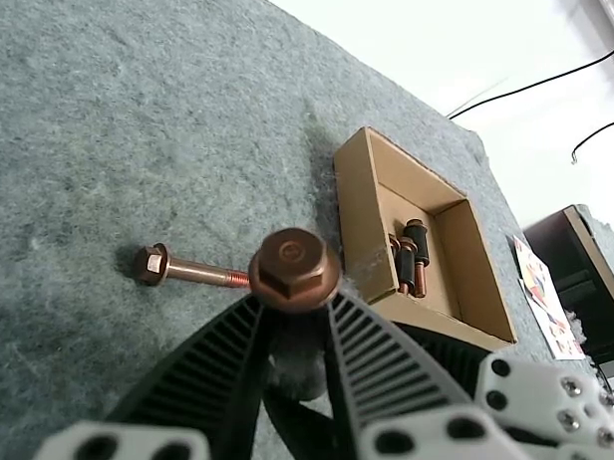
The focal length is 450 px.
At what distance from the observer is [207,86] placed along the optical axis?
309 mm

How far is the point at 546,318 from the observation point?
20.78 inches

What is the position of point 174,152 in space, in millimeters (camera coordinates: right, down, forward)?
(-76, -44, 258)

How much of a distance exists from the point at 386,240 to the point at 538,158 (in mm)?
677

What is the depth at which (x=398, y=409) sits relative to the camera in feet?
0.264

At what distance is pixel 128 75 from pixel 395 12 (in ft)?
1.130

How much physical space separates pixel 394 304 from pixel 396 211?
0.466 ft

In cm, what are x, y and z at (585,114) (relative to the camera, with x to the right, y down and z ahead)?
(46.3, -19.3, 74.5)

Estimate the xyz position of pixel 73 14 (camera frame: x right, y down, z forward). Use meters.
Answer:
(-0.133, -0.123, 0.258)

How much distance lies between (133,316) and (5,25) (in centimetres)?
16.0

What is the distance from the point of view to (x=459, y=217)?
1.419ft

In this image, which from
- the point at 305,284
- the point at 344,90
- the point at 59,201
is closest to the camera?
the point at 305,284

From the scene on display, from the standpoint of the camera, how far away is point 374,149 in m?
0.370

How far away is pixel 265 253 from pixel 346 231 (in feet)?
0.748

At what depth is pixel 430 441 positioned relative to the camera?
0.232ft

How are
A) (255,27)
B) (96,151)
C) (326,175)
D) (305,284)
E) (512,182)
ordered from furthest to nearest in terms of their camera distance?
1. (512,182)
2. (255,27)
3. (326,175)
4. (96,151)
5. (305,284)

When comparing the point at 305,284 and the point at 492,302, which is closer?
the point at 305,284

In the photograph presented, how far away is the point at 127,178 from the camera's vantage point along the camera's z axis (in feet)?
0.748

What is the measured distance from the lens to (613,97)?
72.2 cm

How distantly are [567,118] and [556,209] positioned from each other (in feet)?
1.157

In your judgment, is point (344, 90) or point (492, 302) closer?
point (492, 302)

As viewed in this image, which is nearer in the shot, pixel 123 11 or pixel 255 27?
pixel 123 11

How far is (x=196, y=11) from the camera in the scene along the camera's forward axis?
0.345 m
